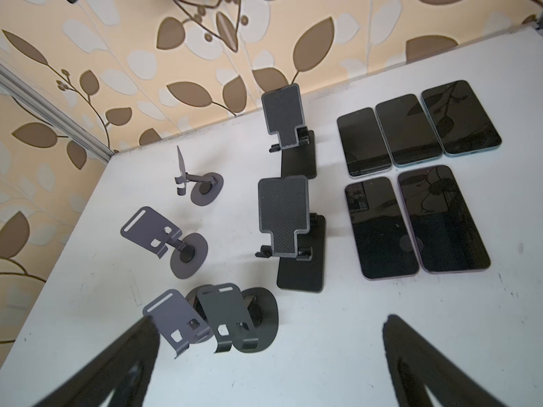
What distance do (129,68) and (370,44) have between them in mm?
573

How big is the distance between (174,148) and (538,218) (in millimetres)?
736

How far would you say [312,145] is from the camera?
46.0 cm

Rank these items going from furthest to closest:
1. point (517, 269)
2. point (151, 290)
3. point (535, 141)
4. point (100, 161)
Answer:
point (100, 161) > point (151, 290) > point (535, 141) > point (517, 269)

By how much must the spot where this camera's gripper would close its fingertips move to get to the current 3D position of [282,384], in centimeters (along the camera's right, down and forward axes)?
(1.5, 16.8, 20.3)

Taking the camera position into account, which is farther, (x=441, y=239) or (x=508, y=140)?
(x=508, y=140)

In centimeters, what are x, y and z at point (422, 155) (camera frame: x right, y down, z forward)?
(24.1, -7.2, 36.5)

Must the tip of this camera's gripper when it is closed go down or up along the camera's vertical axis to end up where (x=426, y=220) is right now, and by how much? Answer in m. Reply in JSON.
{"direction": "up", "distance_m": 0.026}

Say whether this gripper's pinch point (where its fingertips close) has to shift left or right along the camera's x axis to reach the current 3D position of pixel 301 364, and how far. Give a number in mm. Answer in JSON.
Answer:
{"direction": "right", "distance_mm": 40}

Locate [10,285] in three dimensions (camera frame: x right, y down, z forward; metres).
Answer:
(-0.652, 0.190, 0.576)

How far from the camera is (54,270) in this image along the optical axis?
0.592 m

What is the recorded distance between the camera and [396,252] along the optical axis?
12.44 inches

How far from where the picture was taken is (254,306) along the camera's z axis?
0.343 metres

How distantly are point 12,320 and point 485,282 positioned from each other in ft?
3.158

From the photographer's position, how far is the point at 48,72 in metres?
0.583

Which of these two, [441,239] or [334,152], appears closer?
[441,239]

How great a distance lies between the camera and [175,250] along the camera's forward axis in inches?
18.52

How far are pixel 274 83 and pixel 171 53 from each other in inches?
9.84

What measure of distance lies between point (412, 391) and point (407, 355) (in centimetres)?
1.3

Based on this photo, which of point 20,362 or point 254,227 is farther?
point 20,362

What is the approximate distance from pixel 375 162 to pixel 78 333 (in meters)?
0.649

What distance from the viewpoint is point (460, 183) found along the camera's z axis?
332 mm

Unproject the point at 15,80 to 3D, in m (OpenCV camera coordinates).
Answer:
(-0.681, -0.307, 0.597)

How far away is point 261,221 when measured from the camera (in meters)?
0.305

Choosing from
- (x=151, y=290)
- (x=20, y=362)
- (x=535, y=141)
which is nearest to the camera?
(x=535, y=141)

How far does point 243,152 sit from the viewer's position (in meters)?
0.540

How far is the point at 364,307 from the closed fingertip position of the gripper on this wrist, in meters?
0.255
